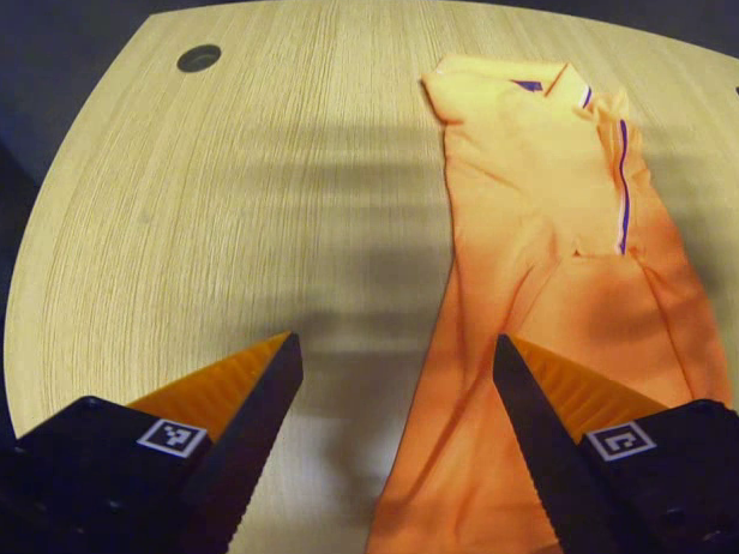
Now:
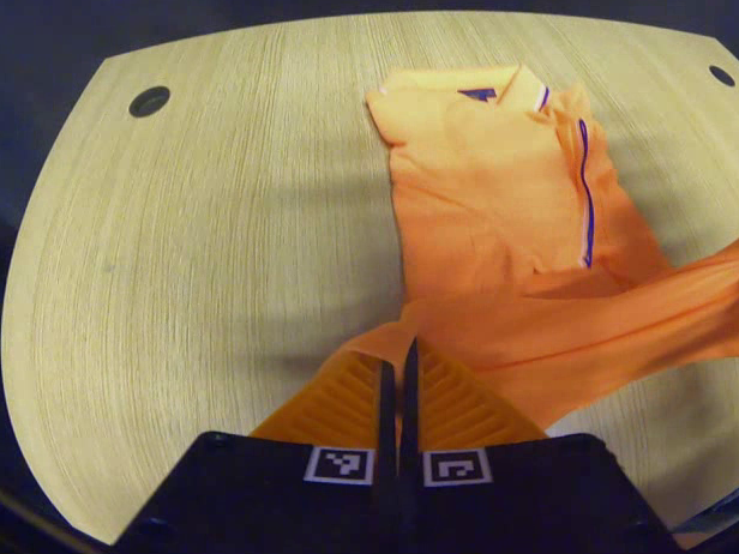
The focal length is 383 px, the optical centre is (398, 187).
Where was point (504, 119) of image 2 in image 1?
[552, 111]
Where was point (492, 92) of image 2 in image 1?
[540, 86]
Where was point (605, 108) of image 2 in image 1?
[639, 113]
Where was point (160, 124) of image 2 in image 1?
[209, 80]
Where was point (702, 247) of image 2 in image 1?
[716, 249]
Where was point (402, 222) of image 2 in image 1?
[454, 195]
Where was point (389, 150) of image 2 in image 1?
[443, 127]
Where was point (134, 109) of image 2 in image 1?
[182, 64]
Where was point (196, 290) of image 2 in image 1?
[240, 247]
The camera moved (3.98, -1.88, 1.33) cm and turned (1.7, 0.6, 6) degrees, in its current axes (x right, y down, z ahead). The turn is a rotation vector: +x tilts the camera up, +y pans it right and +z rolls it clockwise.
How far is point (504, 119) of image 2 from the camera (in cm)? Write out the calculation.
Same point in image 1: (552, 111)
Lens distortion: too large to triangulate
Depth by eye ≈ 34.2 cm
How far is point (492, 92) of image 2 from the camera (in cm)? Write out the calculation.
Same point in image 1: (540, 86)
Lens distortion: too large to triangulate
Depth by eye ≈ 37.3 cm
